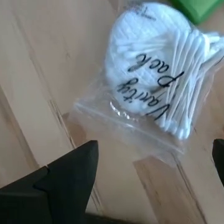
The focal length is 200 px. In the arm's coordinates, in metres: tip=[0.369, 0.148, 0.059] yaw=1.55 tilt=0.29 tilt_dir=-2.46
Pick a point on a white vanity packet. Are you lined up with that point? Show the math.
White vanity packet: pixel (156, 78)
Where the gripper would land: (165, 128)
Offset right in the picture ≈ -0.008 m
Offset up in the picture ≈ 0.038 m
Picture right, in the arm's axes = (cos(yaw), sin(yaw)) = (cos(1.55), sin(1.55)) = (0.021, 1.000)
Picture up, in the arm's axes = (-sin(yaw), cos(yaw)) = (-1.000, 0.021)
Move = offset right * picture right + offset up * picture up = -0.008 * (0.021, 1.000) + 0.038 * (-1.000, 0.021) = (-0.038, -0.007) m
Goal = tip + move = (0.369, 0.148) + (-0.038, -0.007) = (0.331, 0.141) m
Length of the move = sqrt((-0.038)^2 + (-0.007)^2) = 0.039 m
Lined up (within 0.02 m)? 0.039 >= 0.02, so no
